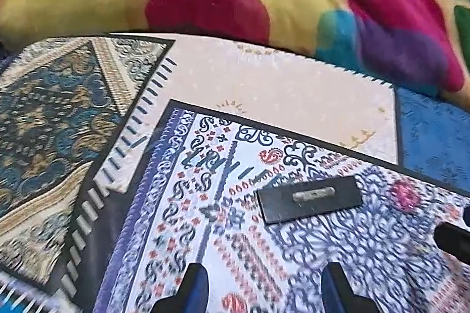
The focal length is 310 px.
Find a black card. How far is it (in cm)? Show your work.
Pixel: (283, 204)
Edge pixels: (307, 182), (312, 215)
Span in pixels = √((312 − 307)² + (215 − 182)²) = 33 px
Actual span ≈ 2.4 cm
Distance = focal length × actual span / span in pixels = 310 × 2.4 / 33 = 22.5 cm
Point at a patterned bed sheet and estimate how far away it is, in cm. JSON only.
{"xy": [44, 192], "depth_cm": 18.3}
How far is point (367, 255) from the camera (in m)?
0.205
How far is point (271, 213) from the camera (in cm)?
20.5
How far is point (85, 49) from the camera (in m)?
0.251
